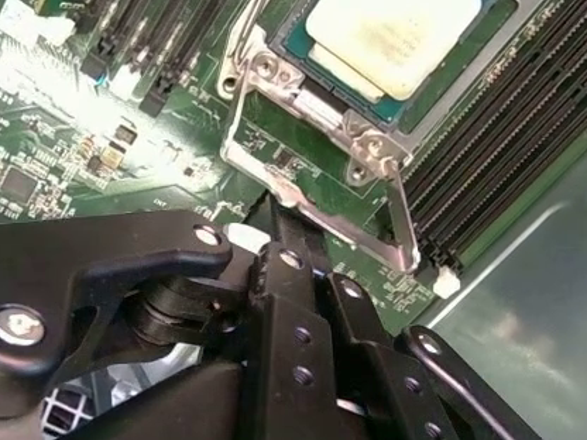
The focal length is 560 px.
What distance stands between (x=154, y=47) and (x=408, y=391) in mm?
136

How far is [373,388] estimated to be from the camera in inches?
3.68

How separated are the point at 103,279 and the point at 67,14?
0.340ft

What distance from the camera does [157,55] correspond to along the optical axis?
0.180 meters

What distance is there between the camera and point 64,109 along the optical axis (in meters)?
0.188

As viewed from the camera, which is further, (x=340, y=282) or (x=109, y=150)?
(x=109, y=150)

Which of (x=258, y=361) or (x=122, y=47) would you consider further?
(x=122, y=47)

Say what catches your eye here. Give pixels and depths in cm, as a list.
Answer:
- cpu cover (370, 145): 19.8 cm
- thin silver locking lever (402, 206): 20.1 cm

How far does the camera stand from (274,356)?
83 mm

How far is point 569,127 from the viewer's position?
204 millimetres

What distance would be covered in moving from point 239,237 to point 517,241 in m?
0.129

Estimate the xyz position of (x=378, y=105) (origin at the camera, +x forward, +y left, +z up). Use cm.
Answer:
(19.1, -2.8, 3.8)

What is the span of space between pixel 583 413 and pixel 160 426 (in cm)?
13.7

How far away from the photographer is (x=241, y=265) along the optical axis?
0.128 metres

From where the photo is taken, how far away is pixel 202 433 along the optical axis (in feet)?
0.231

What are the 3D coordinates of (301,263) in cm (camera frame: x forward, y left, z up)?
(13.2, -0.2, -1.0)

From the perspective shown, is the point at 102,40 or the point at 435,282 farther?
the point at 435,282

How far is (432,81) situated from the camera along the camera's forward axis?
0.633 ft
